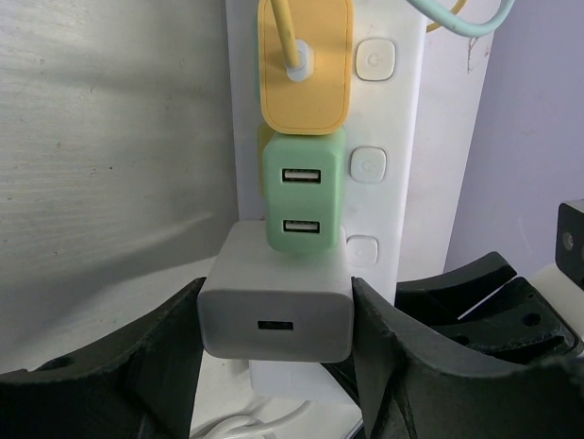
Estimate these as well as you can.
the white plug at pixel 276,319 or the spot at 545,211 farther away: the spot at 545,211
measured depth of the spot at 553,355: 153 mm
nearest pick (the spot at 126,244, the green adapter at pixel 299,202): the green adapter at pixel 299,202
depth reading for the spot at 94,109: 130 mm
straight-line distance the white plug at pixel 276,319 to the green adapter at pixel 299,202: 39 mm
